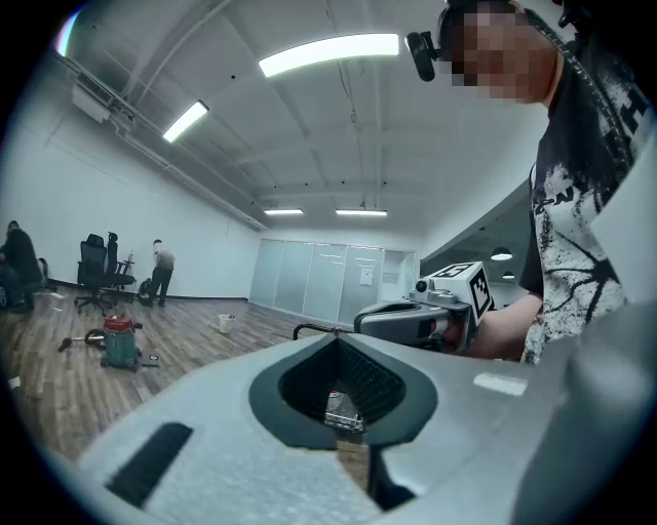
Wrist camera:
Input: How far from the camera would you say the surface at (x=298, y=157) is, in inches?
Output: That's 126.5 inches.
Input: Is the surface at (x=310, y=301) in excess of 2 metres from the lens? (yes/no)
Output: yes
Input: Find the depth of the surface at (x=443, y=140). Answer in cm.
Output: Around 209.9 centimetres.
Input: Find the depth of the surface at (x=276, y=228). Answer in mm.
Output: Maybe 5510 millimetres.
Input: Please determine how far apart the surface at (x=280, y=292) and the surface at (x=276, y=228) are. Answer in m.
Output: Around 2.382 metres, point to point.
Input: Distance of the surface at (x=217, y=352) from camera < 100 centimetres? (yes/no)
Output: no
